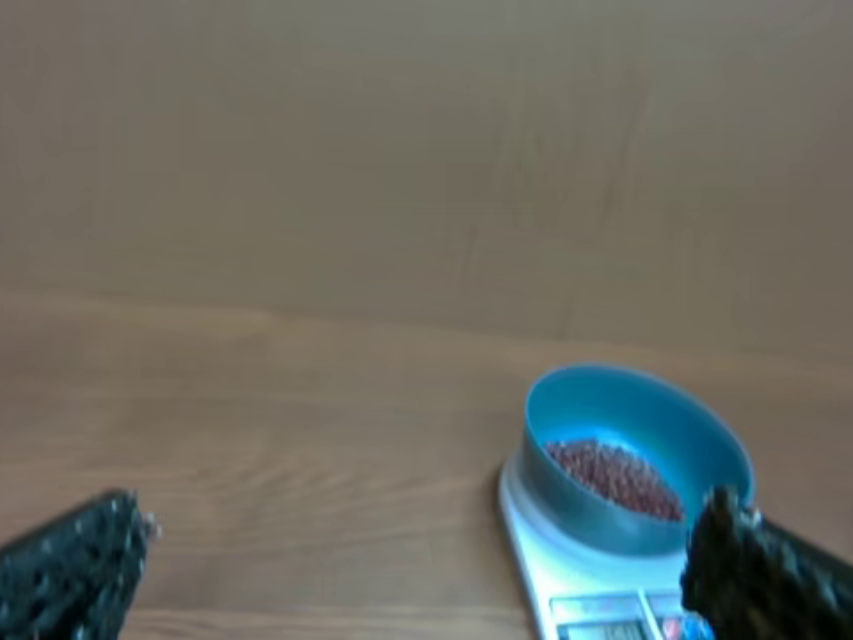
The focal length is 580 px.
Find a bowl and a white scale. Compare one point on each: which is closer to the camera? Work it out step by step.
Bowl: pixel (612, 406), depth ≈ 49.6 cm
White scale: pixel (605, 596), depth ≈ 39.8 cm
Compare the depths: 39.8 < 49.6
Closer: white scale
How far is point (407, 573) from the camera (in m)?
0.409
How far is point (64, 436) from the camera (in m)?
0.456
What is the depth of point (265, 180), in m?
0.596
